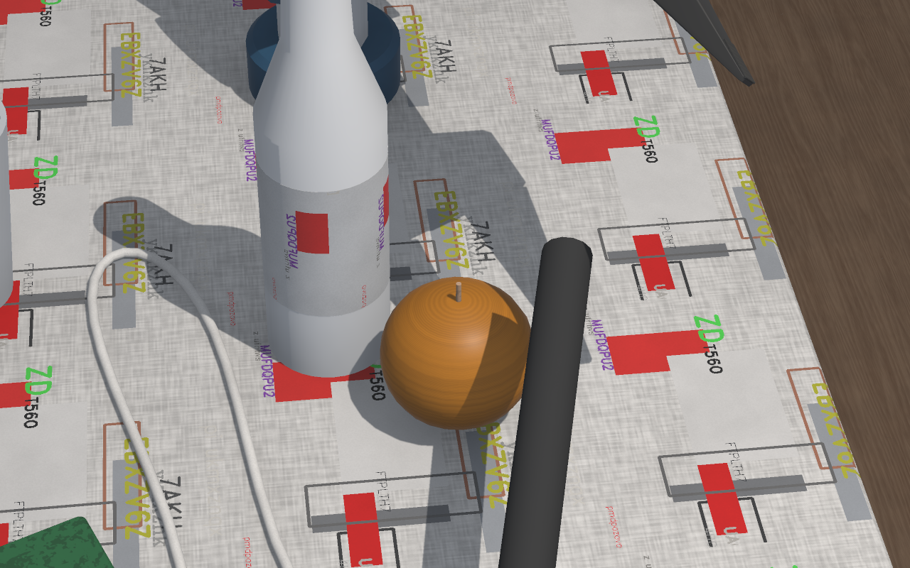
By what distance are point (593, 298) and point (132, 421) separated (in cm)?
23.8

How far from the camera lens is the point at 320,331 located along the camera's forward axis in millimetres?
996

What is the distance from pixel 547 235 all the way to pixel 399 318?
155mm

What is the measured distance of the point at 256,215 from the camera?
1.105 m

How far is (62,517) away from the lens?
0.948 m

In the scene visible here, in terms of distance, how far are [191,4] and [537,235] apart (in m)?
0.286

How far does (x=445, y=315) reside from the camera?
37.54 inches

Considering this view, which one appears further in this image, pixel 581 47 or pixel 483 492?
pixel 581 47

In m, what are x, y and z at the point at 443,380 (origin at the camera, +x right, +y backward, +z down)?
(-0.005, -0.948, 0.043)

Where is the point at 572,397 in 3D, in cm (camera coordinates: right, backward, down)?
(4.8, -85.9, 4.6)

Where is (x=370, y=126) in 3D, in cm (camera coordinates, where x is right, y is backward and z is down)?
(-3.7, -93.1, -6.9)

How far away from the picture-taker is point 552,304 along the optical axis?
0.880 meters

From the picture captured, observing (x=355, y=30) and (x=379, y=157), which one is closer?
(x=379, y=157)

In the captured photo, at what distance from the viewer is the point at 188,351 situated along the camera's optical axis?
1.029 m

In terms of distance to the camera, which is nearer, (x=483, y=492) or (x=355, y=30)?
(x=483, y=492)

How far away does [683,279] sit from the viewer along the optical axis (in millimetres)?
1071

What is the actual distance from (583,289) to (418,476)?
0.136 metres

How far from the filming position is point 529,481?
828 mm

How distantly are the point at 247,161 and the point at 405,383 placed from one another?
0.230m

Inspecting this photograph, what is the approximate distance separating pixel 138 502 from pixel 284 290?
0.389 ft

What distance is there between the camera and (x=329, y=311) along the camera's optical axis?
0.987m
